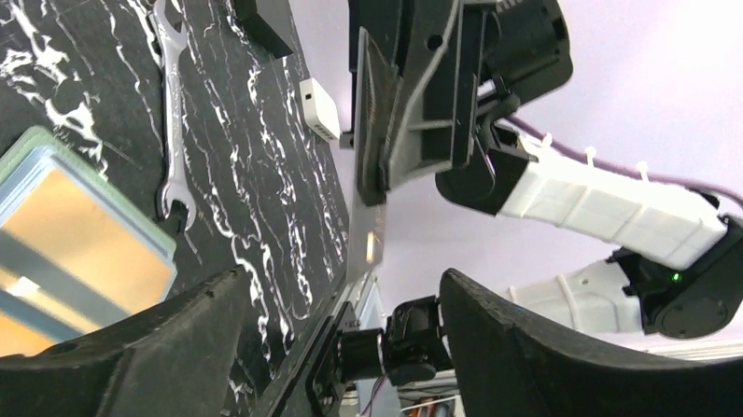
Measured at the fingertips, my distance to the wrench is 27 cm.
